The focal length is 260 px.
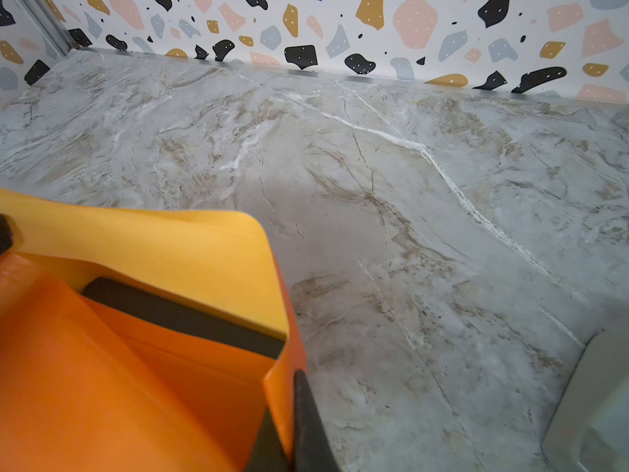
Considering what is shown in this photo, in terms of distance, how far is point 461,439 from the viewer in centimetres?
20.8

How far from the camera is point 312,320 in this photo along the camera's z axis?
24.8 cm

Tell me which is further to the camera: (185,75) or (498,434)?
(185,75)

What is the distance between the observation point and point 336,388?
223mm

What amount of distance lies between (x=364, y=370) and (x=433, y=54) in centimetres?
42.2

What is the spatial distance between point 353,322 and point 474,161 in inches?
9.28

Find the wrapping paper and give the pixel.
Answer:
(61, 367)

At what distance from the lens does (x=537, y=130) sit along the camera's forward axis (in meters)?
0.355

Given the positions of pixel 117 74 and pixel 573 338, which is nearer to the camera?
pixel 573 338

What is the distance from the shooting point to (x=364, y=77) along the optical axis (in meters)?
0.443

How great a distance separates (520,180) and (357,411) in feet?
0.955

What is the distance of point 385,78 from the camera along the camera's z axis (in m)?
0.443

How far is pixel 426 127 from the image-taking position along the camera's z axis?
36.4 cm

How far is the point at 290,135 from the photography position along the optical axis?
0.363 metres

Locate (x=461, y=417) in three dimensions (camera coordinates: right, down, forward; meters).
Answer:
(0.111, 0.130, 0.215)

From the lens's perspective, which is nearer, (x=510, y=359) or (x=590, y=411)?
(x=590, y=411)

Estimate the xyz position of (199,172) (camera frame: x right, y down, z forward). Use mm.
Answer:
(-152, -77, 335)

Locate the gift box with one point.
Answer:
(181,316)

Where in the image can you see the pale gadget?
[614,401]

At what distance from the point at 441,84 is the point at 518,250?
28.2 cm
